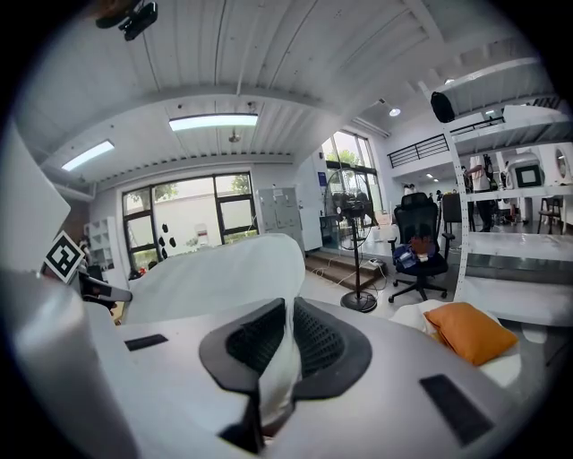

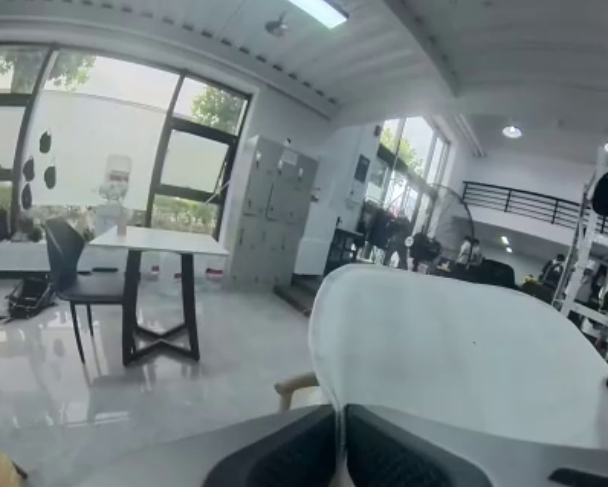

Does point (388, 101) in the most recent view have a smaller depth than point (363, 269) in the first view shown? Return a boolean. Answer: false
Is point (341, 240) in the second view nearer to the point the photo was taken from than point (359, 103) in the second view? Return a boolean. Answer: false
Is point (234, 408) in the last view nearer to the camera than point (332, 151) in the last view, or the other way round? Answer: point (234, 408) in the last view
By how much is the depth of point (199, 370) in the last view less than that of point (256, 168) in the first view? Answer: 8.4 feet
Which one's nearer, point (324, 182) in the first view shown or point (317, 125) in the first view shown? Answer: point (317, 125) in the first view shown
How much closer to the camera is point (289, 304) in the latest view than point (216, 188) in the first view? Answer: 1.8 feet
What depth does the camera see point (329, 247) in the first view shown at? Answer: ~12.7 feet
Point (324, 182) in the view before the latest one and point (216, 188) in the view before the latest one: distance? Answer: ~13.0 feet
